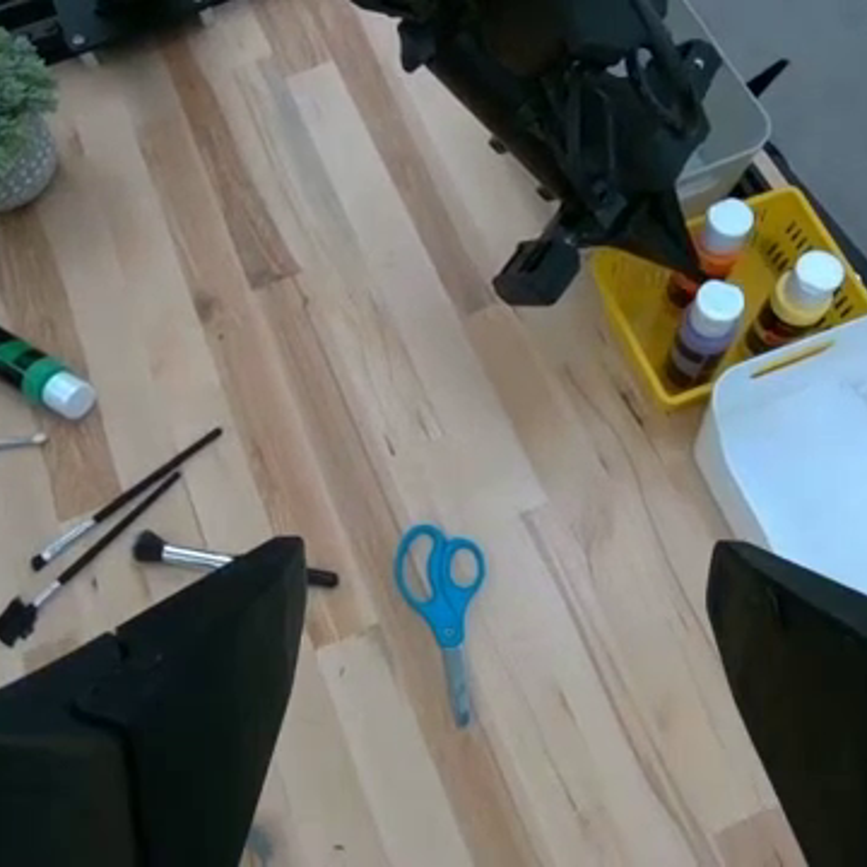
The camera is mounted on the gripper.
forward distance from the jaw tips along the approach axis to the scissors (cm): 32.6
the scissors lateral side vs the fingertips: left
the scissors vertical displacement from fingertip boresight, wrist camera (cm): 21.6 down
